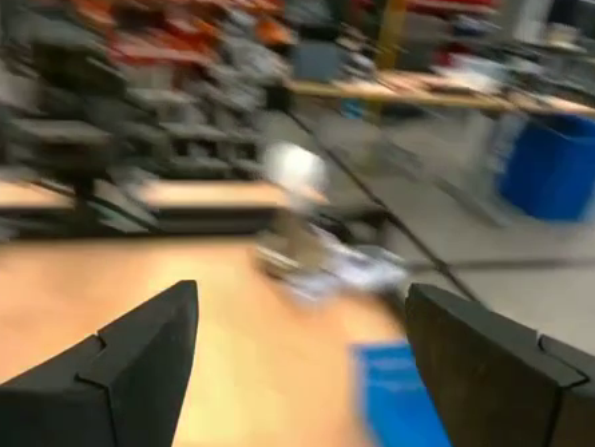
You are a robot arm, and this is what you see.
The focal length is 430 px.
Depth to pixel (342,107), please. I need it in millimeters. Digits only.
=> 3925
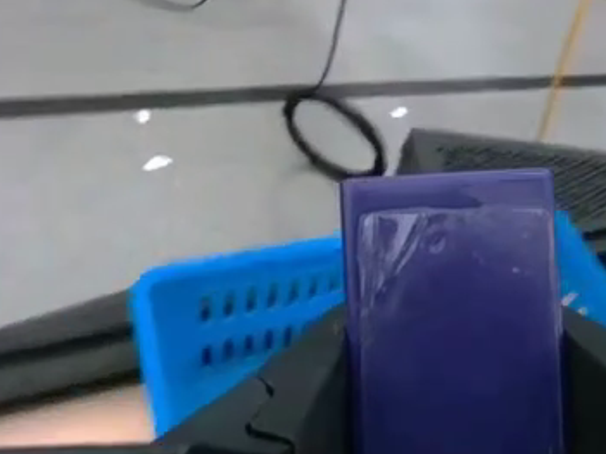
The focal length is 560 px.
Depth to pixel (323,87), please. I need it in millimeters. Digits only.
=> 1699
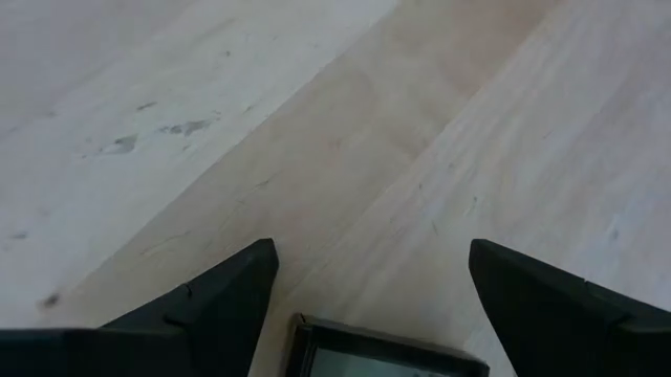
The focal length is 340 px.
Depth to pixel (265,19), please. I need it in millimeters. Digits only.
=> 110
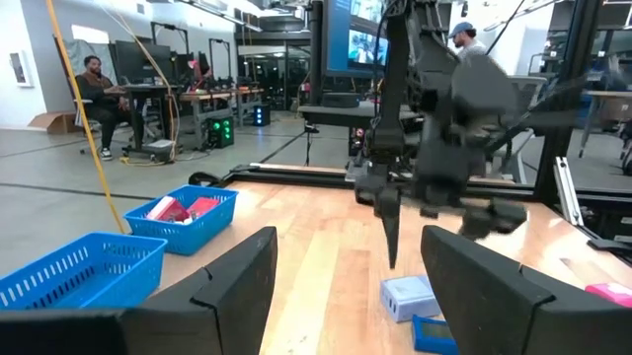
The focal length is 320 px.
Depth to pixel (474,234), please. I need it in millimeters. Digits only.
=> 338
